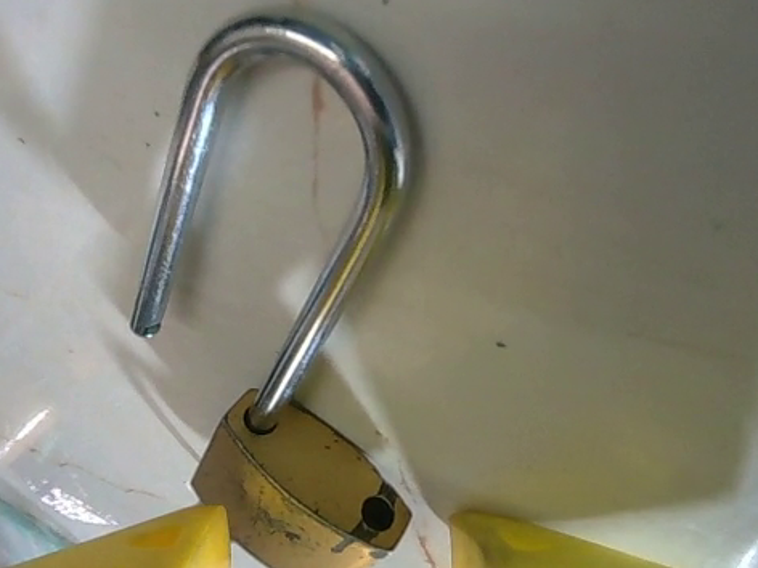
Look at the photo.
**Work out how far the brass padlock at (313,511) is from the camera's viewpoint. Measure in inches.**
3.2

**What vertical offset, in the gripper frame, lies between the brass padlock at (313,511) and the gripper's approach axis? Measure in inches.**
up 0.5

